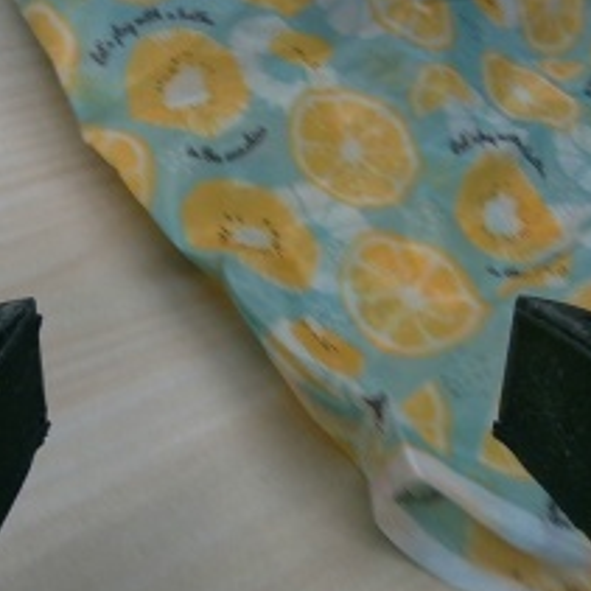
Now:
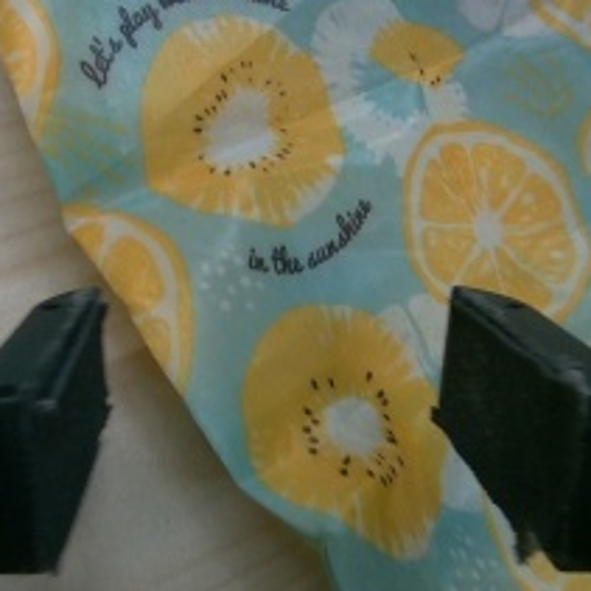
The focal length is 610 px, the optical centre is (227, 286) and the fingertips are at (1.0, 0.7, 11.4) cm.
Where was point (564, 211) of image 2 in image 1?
[403, 139]
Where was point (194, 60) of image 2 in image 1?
[157, 52]
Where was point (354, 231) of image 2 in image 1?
[255, 142]
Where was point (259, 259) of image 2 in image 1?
[195, 152]
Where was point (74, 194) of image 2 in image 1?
[87, 120]
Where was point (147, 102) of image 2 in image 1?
[129, 74]
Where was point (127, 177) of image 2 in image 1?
[118, 112]
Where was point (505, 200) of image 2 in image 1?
[363, 133]
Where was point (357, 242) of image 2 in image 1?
[257, 148]
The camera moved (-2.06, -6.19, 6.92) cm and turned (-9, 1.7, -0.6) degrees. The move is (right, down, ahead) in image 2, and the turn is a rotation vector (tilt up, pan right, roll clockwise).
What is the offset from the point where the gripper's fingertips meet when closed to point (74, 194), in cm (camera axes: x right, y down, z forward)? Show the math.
In image 1: (87, 120)
Lens distortion: small
Corrected for the turn = (87, 120) rotated by (9, -1.7, 0.6) degrees = (61, 8)
Parallax in y = 8 - 194 = -186 px
Pixels from centre = 8 - 286 = -278 px
Depth = (focal length * move down - pixels from centre * move ahead) / parallax = (610 * (-6.19) - (-278) * 6.92) / (-186) = (-3775.9 - (-1923.76)) / (-186) = -1852.14 / (-186) = 10.0 cm
Right of the camera = (x - centre x) * depth / focal length = (74 - 227) * 10.0 / 610 = -2.5 cm
Down from the camera = (y - centre y) * depth / focal length = (194 - 286) * 10.0 / 610 = -1.5 cm
From the fingertips = (right, down, depth) - fingertips = (-2.5, -1.5, 10.0) - (1.0, 0.7, 11.4) = (-3.5, -2.2, -1.4) cm
Between the fingers? no
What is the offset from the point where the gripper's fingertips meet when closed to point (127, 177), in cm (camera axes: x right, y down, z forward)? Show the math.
In image 1: (118, 112)
Lens distortion: small
Corrected for the turn = (118, 112) rotated by (9, -1.7, 0.6) degrees = (94, 0)
Parallax in y = 0 - 177 = -177 px
Pixels from centre = 0 - 286 = -286 px
Depth = (focal length * move down - pixels from centre * move ahead) / parallax = (610 * (-6.19) - (-286) * 6.92) / (-177) = (-3775.9 - (-1979.12)) / (-177) = -1796.78 / (-177) = 10.2 cm
Right of the camera = (x - centre x) * depth / focal length = (127 - 227) * 10.2 / 610 = -1.7 cm
Down from the camera = (y - centre y) * depth / focal length = (177 - 286) * 10.2 / 610 = -1.8 cm
From the fingertips = (right, down, depth) - fingertips = (-1.7, -1.8, 10.2) - (1.0, 0.7, 11.4) = (-2.7, -2.5, -1.2) cm
Between the fingers? no
